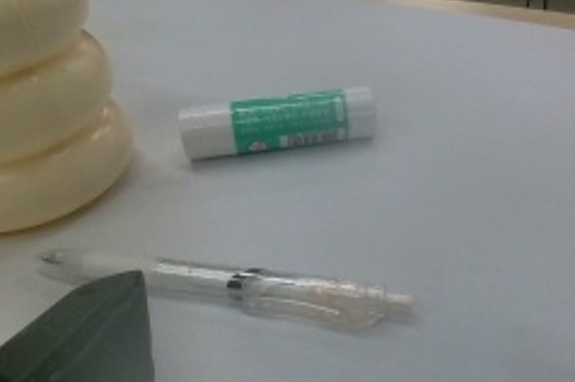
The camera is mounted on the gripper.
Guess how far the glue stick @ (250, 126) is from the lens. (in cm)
It's 25.4 centimetres away.
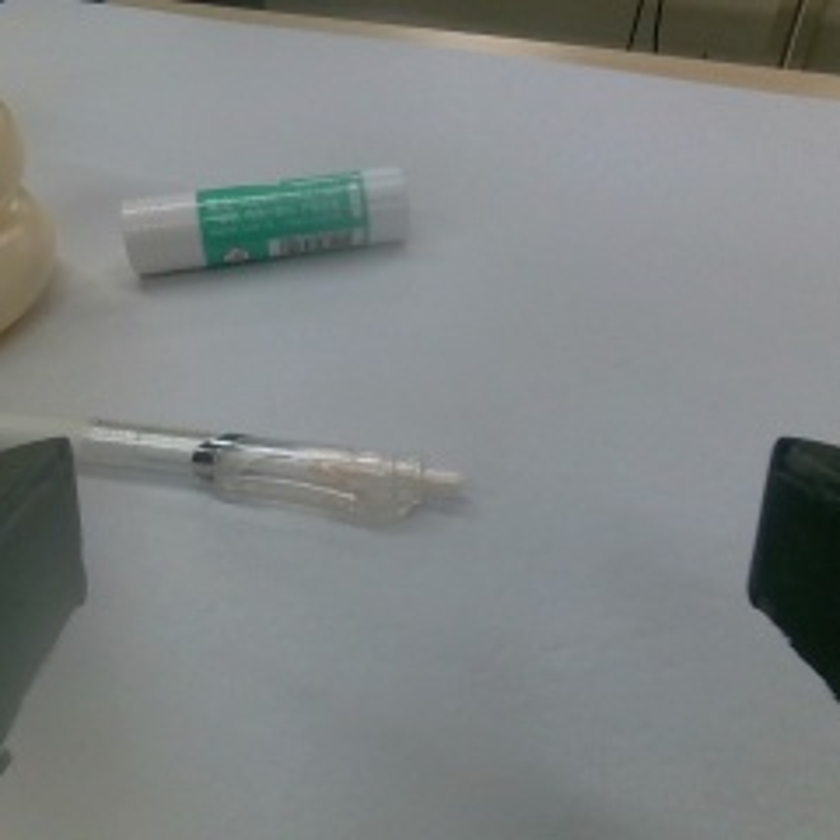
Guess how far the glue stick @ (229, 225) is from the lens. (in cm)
It's 25.2 centimetres away.
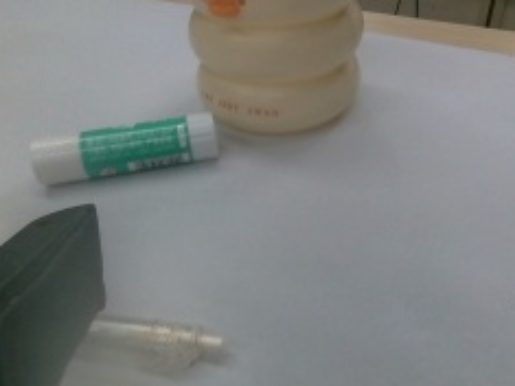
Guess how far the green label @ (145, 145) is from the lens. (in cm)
It's 24.9 centimetres away.
